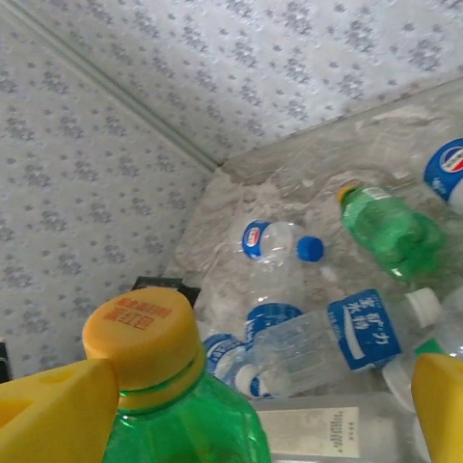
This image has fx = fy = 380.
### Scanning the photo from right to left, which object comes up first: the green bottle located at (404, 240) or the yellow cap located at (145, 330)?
the green bottle

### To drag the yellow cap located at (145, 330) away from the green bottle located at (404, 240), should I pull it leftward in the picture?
yes

